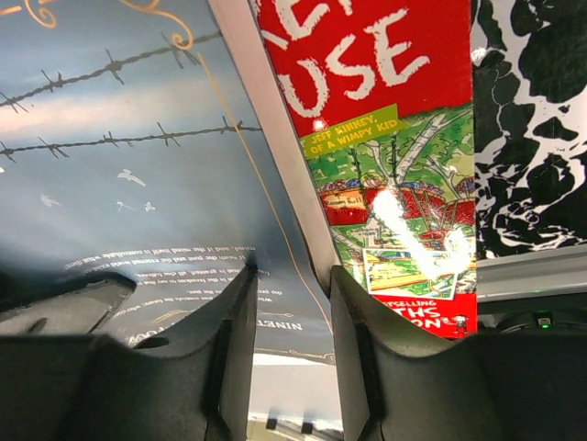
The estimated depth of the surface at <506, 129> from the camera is 15 centimetres.
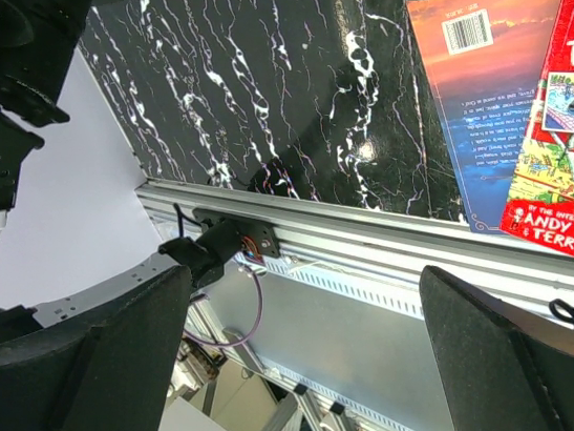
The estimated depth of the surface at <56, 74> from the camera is 29 centimetres.
